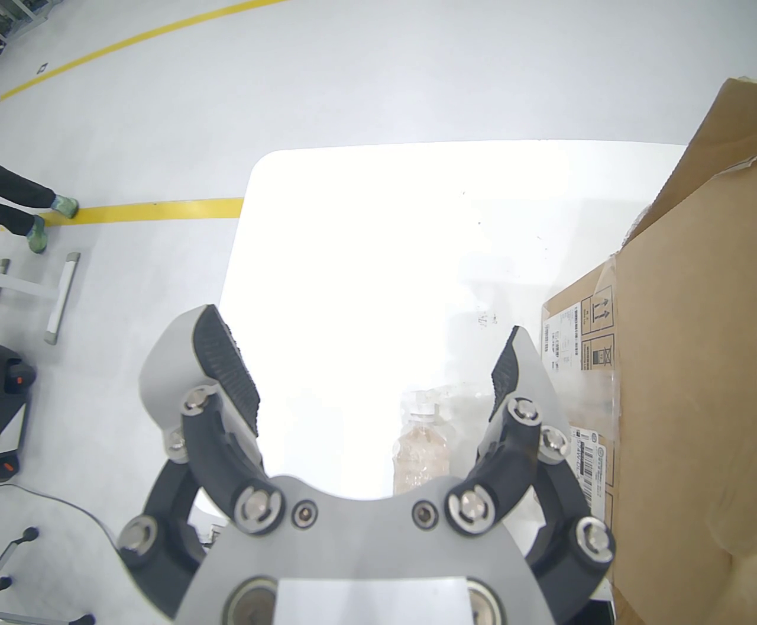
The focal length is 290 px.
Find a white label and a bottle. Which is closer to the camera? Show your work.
White label: pixel (560, 332), depth ≈ 27.2 cm
Bottle: pixel (421, 452), depth ≈ 32.1 cm
Comparison: 27.2 < 32.1
Closer: white label
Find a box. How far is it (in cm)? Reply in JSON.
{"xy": [653, 357], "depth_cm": 15.1}
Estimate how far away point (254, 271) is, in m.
0.453
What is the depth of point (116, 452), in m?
1.112
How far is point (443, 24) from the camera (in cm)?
132.3
